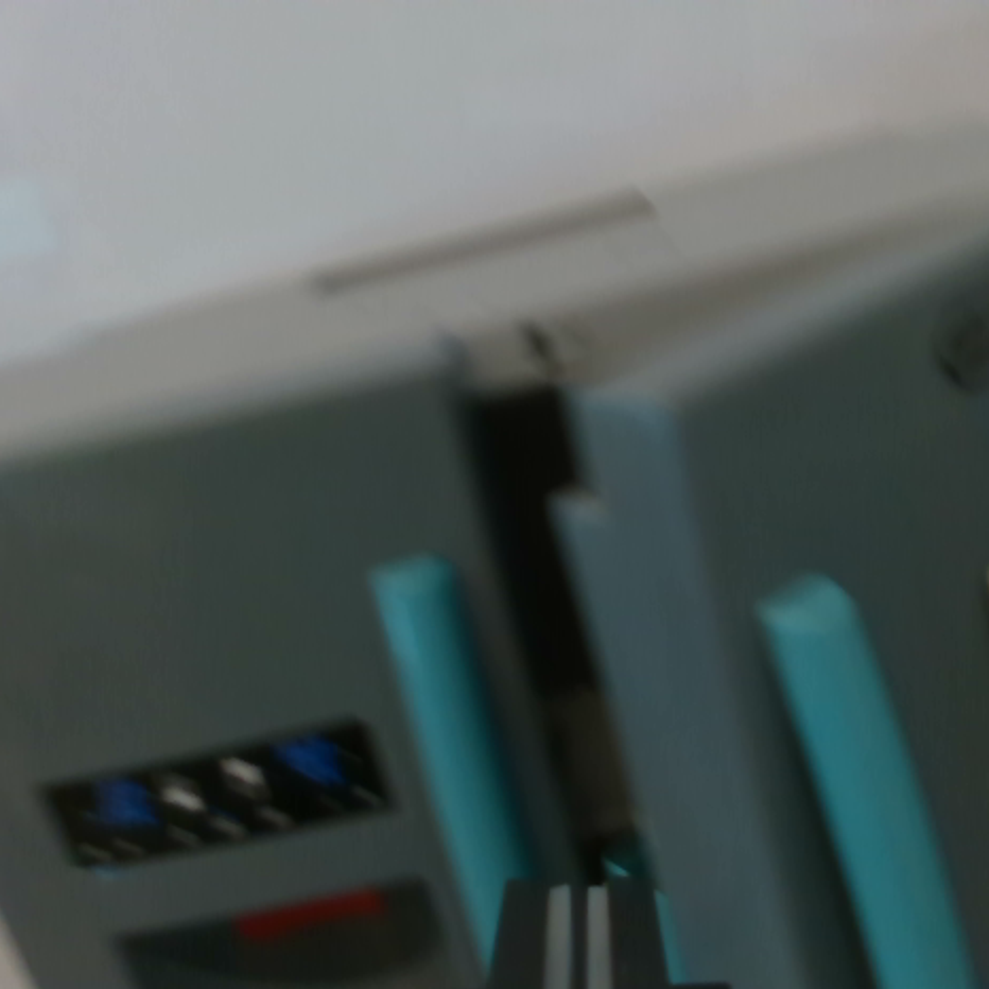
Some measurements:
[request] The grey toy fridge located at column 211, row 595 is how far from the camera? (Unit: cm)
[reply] It's about 30.0 centimeters away.
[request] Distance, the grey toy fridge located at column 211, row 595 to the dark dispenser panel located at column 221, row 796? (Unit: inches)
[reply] Around 2.1 inches.
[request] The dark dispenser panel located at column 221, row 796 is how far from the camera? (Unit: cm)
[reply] 31.7 centimeters from the camera.
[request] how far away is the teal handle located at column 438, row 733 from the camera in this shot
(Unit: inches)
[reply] Roughly 11.8 inches.
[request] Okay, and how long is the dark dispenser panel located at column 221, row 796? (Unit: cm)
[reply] It measures roughly 7.9 centimeters.
